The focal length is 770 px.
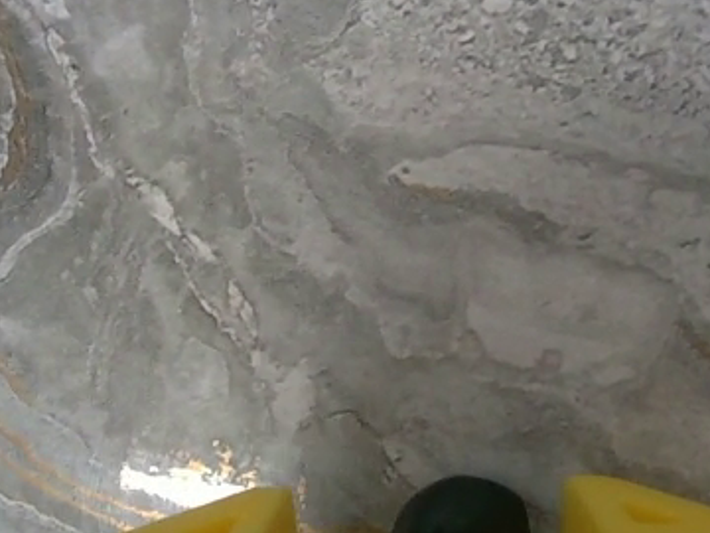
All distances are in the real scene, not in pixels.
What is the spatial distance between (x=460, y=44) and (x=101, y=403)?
0.072 metres

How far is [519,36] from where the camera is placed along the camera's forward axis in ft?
0.296

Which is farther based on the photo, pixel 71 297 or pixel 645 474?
pixel 71 297

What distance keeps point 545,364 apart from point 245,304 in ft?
0.133

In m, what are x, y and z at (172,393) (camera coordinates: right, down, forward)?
(-0.025, 0.018, 0.112)

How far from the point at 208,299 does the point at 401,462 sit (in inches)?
1.34

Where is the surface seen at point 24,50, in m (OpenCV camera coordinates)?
(-0.048, -0.031, 0.114)

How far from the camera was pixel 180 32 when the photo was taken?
0.345 feet

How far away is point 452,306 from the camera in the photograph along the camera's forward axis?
0.097m

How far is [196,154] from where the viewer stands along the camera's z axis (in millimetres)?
106

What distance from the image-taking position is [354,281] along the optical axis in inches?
3.96

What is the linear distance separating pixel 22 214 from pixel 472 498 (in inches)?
2.98

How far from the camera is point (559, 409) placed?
0.307 feet

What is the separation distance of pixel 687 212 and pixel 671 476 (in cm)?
3.2

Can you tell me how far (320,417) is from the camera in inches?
4.11

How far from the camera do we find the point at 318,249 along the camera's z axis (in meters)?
0.102

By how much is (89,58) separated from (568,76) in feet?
0.218

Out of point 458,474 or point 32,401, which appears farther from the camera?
point 32,401

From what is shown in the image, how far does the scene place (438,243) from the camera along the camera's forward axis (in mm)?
96

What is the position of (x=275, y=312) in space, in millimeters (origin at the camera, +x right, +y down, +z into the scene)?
(-10, 6, 105)
